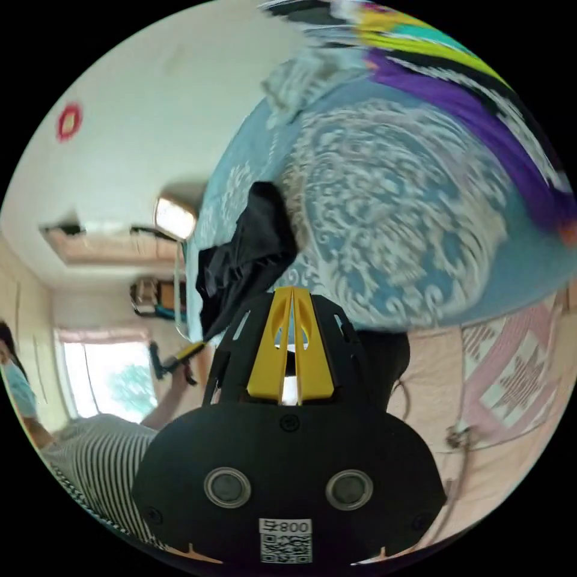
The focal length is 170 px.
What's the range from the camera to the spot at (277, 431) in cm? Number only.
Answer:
4.2
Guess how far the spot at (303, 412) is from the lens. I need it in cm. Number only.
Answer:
4.7
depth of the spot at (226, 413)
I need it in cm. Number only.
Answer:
4.5
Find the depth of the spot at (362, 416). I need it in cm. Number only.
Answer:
4.5
